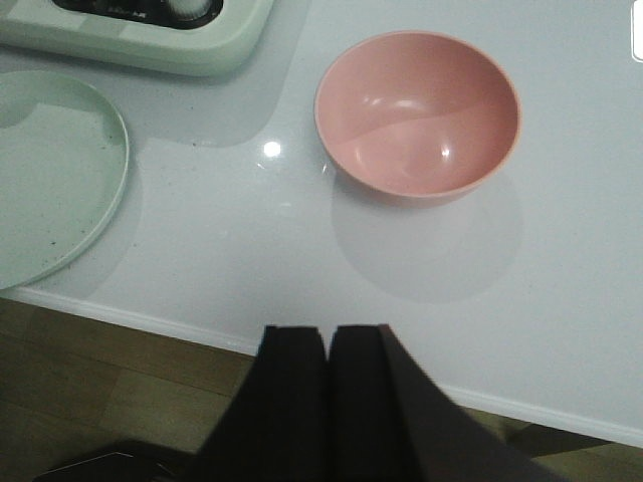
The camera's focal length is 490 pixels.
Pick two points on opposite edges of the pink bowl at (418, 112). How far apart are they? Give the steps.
Actual span ~ 13.6 cm
Opposite edges: (327, 70), (505, 159)
Span in pixels = sqrt((505 - 327)**2 + (159 - 70)**2) = 199 px
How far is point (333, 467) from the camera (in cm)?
7.4
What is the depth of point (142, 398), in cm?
106.6
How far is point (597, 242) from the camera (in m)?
0.348
